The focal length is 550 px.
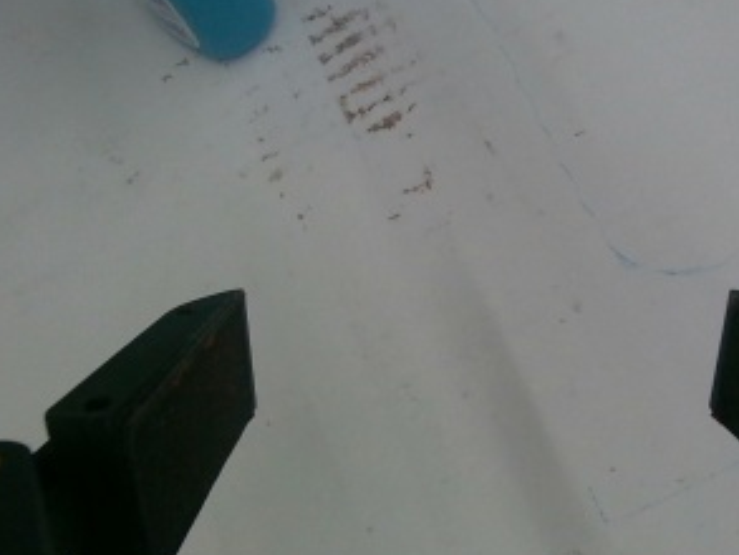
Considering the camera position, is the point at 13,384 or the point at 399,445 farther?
the point at 13,384

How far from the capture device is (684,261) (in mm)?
213

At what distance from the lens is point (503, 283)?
22.5cm

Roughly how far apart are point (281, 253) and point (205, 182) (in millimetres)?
50

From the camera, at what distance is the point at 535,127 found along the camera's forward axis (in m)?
0.235

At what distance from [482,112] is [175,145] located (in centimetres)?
14.2

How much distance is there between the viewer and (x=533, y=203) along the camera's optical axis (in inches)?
9.00

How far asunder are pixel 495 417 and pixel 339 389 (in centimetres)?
6.5

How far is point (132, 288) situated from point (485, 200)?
0.160 meters

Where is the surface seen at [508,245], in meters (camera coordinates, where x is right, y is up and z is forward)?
(0.059, 0.013, 0.227)

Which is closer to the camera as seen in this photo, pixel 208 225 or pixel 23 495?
pixel 23 495

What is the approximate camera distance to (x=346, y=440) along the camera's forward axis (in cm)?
22.4

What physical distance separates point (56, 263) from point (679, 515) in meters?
0.285

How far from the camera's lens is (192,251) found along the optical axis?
9.96 inches

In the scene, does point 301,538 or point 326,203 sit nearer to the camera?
point 301,538

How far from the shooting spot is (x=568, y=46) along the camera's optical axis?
9.41 inches

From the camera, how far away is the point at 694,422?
20.0 centimetres

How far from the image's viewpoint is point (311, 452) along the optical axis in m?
0.226

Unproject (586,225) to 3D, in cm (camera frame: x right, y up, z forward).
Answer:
(9.2, 2.2, 22.3)

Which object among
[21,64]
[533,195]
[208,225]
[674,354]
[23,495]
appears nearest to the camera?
[23,495]

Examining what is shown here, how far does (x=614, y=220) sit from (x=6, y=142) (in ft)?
0.934

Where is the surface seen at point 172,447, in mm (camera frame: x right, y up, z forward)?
(-25, -22, 73)

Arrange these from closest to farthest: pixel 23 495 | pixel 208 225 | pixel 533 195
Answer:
pixel 23 495
pixel 533 195
pixel 208 225
